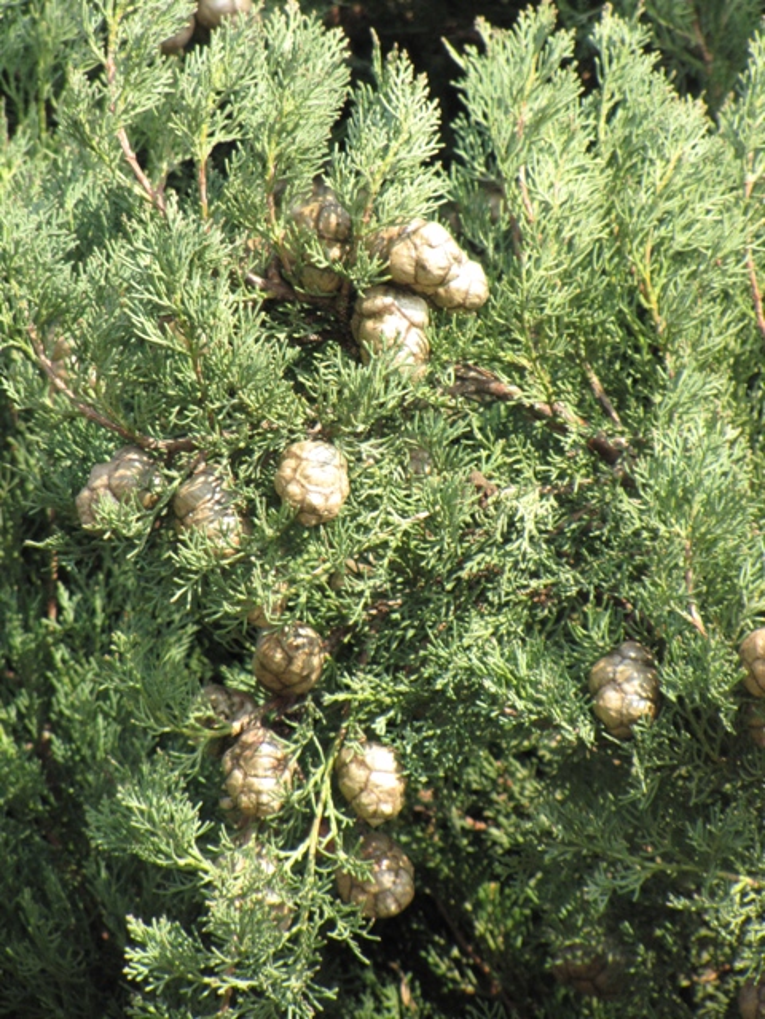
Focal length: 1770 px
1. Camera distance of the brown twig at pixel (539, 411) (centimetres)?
~60.7 cm
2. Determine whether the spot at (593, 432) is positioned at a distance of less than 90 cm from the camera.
yes
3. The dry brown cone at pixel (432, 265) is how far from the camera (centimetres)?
~55.8 cm
